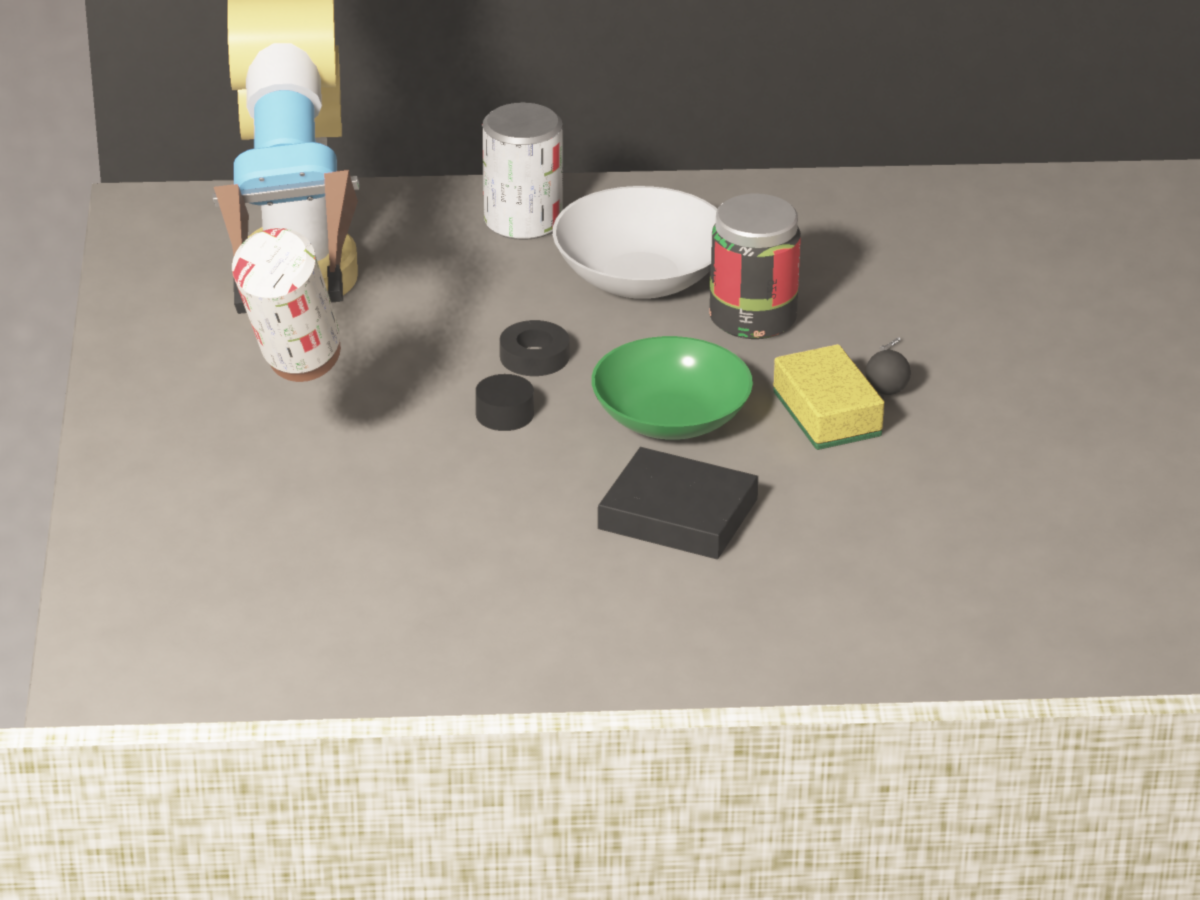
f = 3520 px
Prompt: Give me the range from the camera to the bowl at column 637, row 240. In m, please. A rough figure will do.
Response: 3.3m

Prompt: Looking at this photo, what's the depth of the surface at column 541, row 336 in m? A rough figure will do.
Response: 3.1m

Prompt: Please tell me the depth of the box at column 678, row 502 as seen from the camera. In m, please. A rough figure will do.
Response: 2.9m

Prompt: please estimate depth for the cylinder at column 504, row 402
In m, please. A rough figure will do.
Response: 3.0m

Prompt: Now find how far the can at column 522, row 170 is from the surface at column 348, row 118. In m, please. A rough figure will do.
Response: 0.4m

